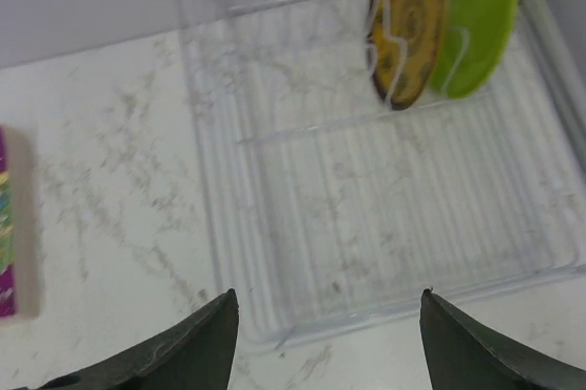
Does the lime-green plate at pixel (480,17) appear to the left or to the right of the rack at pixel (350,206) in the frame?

Right.

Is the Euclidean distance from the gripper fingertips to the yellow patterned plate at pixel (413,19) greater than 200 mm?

Yes.

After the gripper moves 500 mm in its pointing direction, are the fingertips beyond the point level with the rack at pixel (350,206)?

Yes.

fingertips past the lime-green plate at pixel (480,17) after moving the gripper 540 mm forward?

Yes.

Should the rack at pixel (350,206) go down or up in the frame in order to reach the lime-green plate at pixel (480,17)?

Up.

